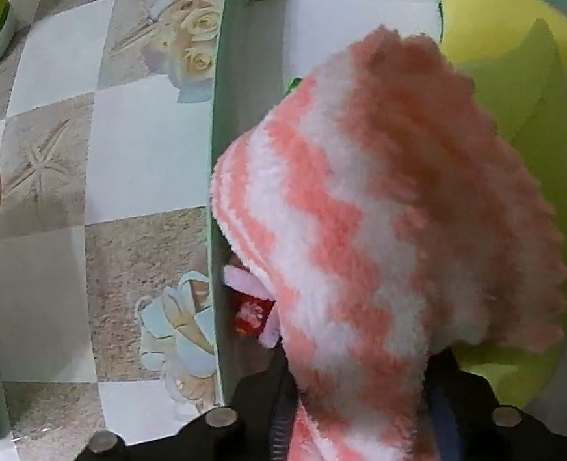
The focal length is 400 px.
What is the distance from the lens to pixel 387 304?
7.8 centimetres

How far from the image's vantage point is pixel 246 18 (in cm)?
17.0

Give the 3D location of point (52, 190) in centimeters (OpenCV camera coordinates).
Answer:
(-11.0, -1.9, 16.6)

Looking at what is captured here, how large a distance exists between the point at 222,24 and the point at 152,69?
5.1 cm

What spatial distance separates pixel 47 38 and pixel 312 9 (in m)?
0.155

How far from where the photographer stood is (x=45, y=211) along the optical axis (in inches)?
6.47

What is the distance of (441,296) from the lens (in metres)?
0.082

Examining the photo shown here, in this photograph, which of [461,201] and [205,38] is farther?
[205,38]

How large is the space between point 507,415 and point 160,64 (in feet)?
0.630

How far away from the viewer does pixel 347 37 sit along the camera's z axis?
0.551 feet

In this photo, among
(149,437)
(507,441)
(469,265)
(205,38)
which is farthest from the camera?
(205,38)

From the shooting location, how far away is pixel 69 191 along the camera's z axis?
0.165 metres

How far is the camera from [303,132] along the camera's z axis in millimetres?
77

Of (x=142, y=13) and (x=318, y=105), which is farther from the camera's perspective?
(x=142, y=13)

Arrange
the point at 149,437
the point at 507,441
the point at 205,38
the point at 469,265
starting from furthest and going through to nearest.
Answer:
1. the point at 205,38
2. the point at 149,437
3. the point at 469,265
4. the point at 507,441

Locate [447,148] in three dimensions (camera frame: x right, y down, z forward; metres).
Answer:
(0.034, -0.018, 0.078)

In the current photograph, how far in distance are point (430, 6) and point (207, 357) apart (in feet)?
0.635

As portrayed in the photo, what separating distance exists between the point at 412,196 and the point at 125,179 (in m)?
0.132

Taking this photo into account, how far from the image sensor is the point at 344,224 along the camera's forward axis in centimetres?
7.7

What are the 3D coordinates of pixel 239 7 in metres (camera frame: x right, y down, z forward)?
(-0.024, -0.099, 0.159)

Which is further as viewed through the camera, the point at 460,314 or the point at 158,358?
the point at 158,358

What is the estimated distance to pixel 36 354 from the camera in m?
0.152

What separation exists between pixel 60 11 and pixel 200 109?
0.132 metres
